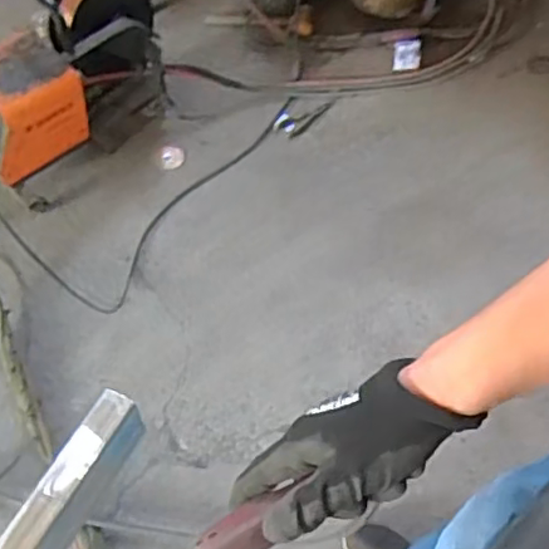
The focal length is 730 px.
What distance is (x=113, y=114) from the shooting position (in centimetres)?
176.9

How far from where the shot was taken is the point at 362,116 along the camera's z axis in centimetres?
192.6

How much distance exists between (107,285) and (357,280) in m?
0.562

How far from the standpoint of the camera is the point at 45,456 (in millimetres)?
1379

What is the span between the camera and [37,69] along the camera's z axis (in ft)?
5.169

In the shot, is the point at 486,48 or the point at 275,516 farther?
the point at 486,48

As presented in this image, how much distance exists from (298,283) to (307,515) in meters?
1.233

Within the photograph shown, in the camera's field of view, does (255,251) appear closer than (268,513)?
No

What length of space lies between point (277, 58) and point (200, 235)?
1.944ft

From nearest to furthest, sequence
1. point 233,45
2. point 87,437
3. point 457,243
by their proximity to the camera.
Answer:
point 87,437 → point 457,243 → point 233,45

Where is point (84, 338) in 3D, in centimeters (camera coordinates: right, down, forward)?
(-41.2, 13.8, 154.8)

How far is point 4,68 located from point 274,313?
0.782 m

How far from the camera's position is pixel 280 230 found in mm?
1753

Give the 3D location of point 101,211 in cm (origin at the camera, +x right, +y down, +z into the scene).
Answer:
(-41.3, -14.9, 172.4)

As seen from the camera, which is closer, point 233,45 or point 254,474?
point 254,474

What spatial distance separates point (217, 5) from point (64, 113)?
685mm

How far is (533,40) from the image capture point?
6.820ft

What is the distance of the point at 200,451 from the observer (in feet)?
4.689

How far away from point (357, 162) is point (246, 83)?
0.356m

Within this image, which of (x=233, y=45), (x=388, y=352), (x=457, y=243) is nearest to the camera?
(x=388, y=352)

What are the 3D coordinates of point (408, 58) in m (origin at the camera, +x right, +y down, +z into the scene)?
(0.337, -0.546, 1.972)

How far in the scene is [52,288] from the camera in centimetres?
162.8

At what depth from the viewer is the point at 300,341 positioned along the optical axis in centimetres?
158.3
